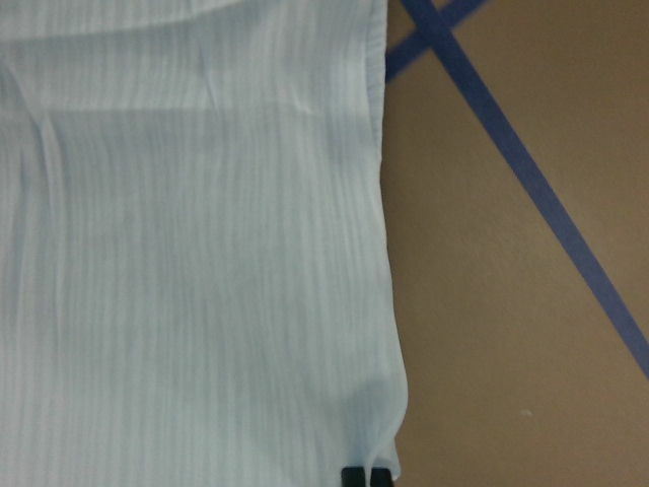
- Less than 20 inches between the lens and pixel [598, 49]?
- yes
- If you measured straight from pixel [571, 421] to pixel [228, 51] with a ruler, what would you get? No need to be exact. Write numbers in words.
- ten inches
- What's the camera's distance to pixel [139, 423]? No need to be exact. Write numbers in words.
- eight inches
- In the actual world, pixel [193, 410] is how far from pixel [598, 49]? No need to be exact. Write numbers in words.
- nine inches
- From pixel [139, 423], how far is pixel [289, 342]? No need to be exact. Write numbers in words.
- three inches
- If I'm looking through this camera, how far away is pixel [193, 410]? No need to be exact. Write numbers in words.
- eight inches
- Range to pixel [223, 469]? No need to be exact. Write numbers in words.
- eight inches
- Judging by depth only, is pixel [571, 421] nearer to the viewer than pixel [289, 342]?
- no
